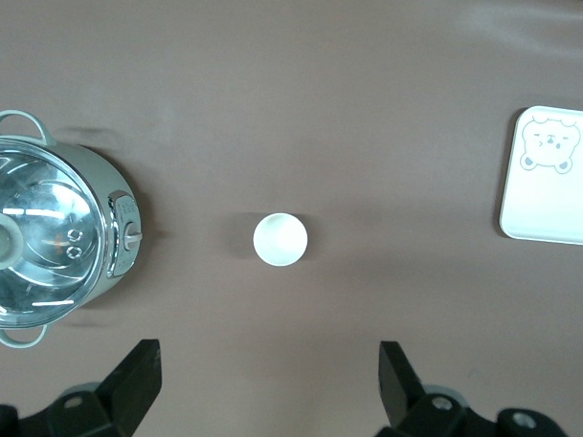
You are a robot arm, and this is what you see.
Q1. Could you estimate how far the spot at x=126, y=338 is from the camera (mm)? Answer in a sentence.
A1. The camera's distance to the spot at x=126, y=338 comes out to 623 mm.

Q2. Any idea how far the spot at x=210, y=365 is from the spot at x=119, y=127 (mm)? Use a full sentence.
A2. The Euclidean distance from the spot at x=210, y=365 to the spot at x=119, y=127 measures 421 mm.

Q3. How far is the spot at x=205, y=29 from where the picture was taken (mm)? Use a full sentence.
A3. Measured from the camera, the spot at x=205, y=29 is 571 mm away.

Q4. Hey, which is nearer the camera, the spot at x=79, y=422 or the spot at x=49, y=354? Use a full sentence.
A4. In the comparison between the spot at x=79, y=422 and the spot at x=49, y=354, the closer to the camera is the spot at x=79, y=422.

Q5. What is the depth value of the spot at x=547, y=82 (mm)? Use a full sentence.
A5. In this image, the depth of the spot at x=547, y=82 is roughly 607 mm.

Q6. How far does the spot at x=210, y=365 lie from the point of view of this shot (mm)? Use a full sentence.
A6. The spot at x=210, y=365 lies at roughly 636 mm from the camera.

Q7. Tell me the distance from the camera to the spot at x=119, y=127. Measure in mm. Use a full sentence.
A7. The z-distance from the camera to the spot at x=119, y=127 is 582 mm.

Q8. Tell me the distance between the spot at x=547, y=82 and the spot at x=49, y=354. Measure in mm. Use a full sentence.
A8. Measured in 3D, the distance from the spot at x=547, y=82 to the spot at x=49, y=354 is 946 mm.

